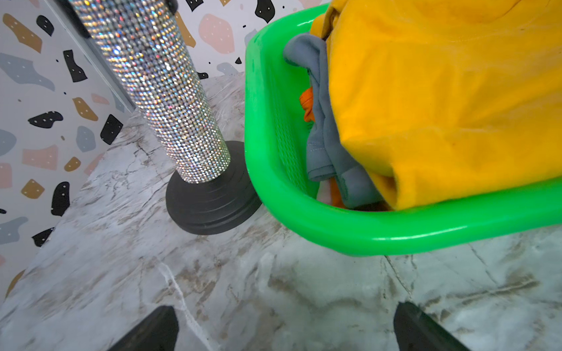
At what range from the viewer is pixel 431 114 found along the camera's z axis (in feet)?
0.434

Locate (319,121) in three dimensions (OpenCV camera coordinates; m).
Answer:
(0.032, -0.041, 0.186)

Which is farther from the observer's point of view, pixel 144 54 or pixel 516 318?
pixel 516 318

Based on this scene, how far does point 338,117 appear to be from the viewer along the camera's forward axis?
14.6 centimetres

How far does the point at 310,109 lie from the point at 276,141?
0.301 feet

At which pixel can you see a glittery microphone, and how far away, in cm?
(164,84), 11.6 cm

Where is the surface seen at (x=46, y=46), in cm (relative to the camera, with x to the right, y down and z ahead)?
(-33.6, -17.4, 33.9)

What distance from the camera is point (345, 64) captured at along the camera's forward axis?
0.164 metres

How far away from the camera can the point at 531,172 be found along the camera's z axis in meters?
0.078

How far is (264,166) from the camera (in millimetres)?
117

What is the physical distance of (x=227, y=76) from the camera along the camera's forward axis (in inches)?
16.57

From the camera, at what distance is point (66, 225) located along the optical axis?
0.252 metres

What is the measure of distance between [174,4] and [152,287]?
18.9cm

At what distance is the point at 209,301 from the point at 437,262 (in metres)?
0.172

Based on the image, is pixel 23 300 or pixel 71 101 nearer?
pixel 23 300

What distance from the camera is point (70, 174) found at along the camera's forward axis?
1.107 ft

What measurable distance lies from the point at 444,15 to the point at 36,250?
1.658 feet

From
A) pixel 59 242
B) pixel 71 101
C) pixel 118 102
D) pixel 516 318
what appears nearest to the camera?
pixel 516 318
